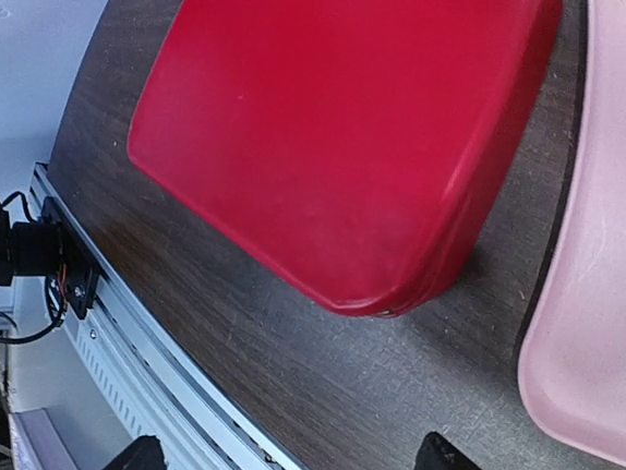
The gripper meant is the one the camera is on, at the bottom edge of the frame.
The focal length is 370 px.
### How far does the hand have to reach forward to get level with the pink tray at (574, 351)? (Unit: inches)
1.2 inches.

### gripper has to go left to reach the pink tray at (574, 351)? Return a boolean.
False

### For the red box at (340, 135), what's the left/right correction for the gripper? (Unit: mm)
About 17 millimetres to the right.

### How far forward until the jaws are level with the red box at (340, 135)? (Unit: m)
Around 0.057 metres to go.

